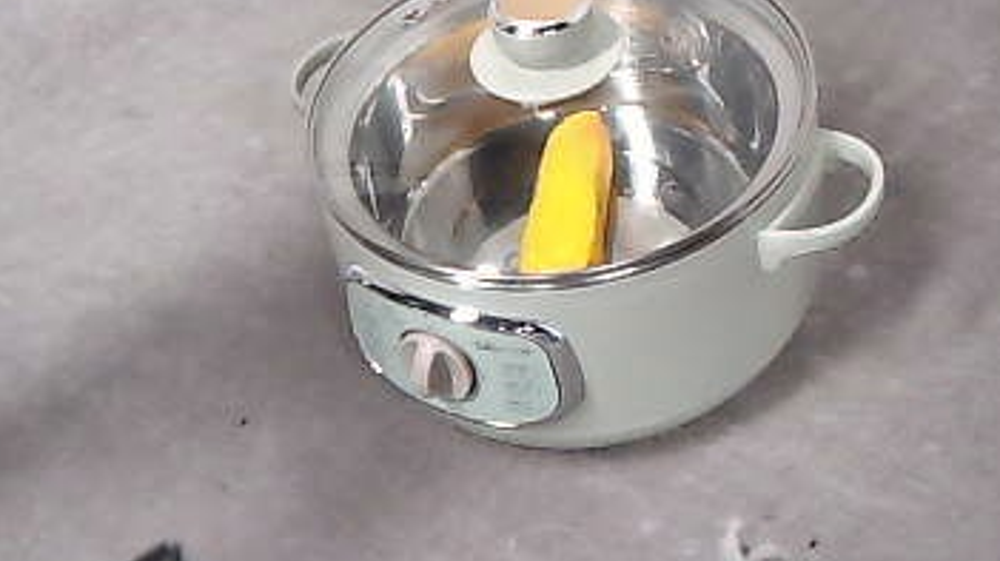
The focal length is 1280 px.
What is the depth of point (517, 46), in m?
0.561
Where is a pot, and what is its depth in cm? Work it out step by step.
Pixel: (665, 365)
Edges: (349, 327), (810, 53)
Size in pixels = √((810 − 349)² + (327 − 53)²) = 536 px
True size ≈ 24.8 cm
Depth = focal length × true size ÷ size in pixels = 1280 × 24.8 ÷ 536 = 59.2 cm
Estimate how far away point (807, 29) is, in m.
0.798
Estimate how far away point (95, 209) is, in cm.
80.6
